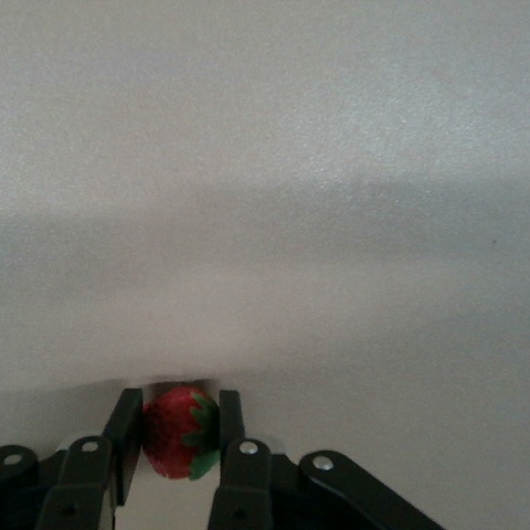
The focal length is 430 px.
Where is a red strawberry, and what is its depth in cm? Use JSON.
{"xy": [179, 444], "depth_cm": 14.4}
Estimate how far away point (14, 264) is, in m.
0.15
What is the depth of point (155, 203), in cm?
15.3
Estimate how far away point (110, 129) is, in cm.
14.8
